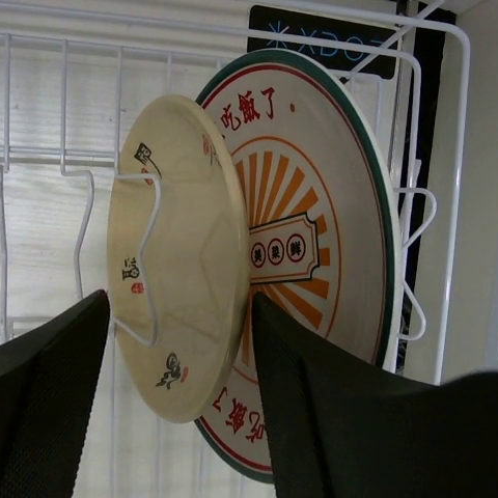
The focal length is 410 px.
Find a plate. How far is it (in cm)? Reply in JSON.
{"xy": [193, 265], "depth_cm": 18.8}
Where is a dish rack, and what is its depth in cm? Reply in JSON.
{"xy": [180, 67], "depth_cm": 26.5}
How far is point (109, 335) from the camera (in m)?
0.277
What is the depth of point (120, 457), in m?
0.290
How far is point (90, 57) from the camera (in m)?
0.255
